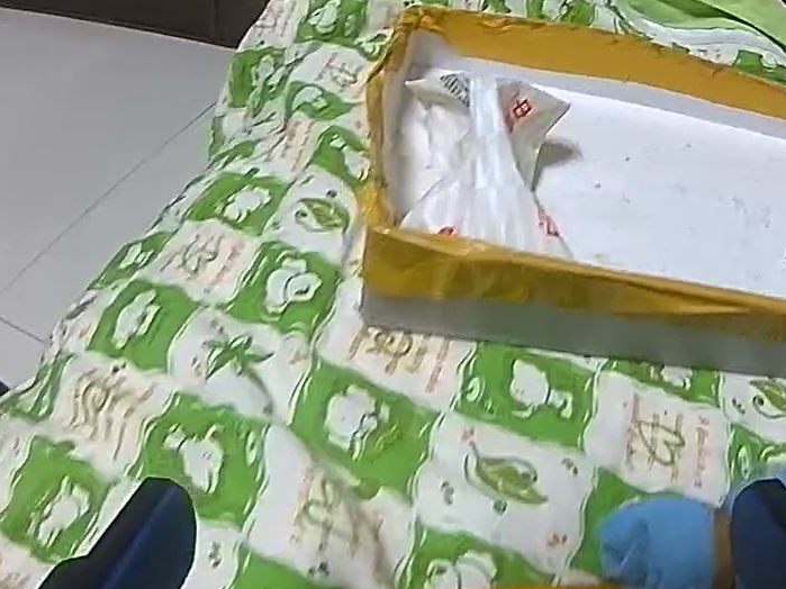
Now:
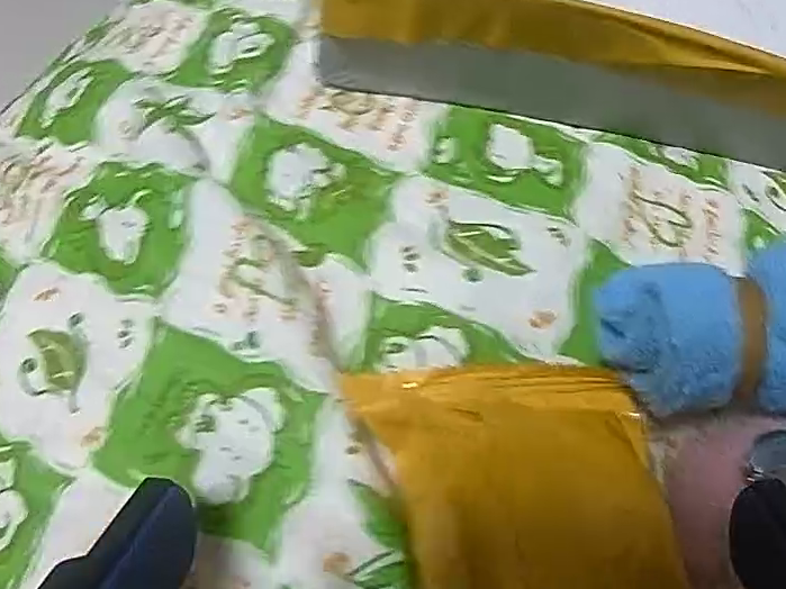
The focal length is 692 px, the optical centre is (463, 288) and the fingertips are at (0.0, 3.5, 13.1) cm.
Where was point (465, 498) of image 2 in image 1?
out of view
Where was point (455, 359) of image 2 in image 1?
[487, 579]
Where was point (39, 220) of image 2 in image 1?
[124, 442]
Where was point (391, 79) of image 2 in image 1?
[427, 322]
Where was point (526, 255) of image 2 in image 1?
[543, 486]
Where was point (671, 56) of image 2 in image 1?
[669, 306]
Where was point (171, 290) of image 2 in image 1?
[251, 520]
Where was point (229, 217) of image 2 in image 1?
[299, 463]
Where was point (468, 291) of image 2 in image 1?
[496, 521]
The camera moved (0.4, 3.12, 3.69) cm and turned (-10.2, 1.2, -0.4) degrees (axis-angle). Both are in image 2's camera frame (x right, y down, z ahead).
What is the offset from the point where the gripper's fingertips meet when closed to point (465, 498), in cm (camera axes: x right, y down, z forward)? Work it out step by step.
Match in image 1: out of view, so can't triangulate
Depth by eye ≈ 12.1 cm
Right of the camera = (x - centre x) × depth / focal length = (465 - 463) × 12.1 / 692 = 0.0 cm
Down from the camera = (y - centre y) × depth / focal length = (498 - 288) × 12.1 / 692 = 3.7 cm
From the fingertips = (right, down, depth) - fingertips = (0.0, 3.7, 12.1) - (0.0, 3.5, 13.1) = (0.0, 0.2, -1.0) cm
Between the fingers? yes
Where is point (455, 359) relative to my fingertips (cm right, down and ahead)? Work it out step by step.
Match in image 1: (487, 579)
Lens distortion: too large to triangulate
Depth by eye ≈ 15.2 cm
Right of the camera = (x - centre x) × depth / focal length = (455 - 463) × 15.2 / 692 = -0.2 cm
Down from the camera = (y - centre y) × depth / focal length = (359 - 288) × 15.2 / 692 = 1.6 cm
From the fingertips = (right, down, depth) - fingertips = (-0.2, 1.6, 15.2) - (0.0, 3.5, 13.1) = (-0.2, -1.9, 2.1) cm
Between the fingers? no
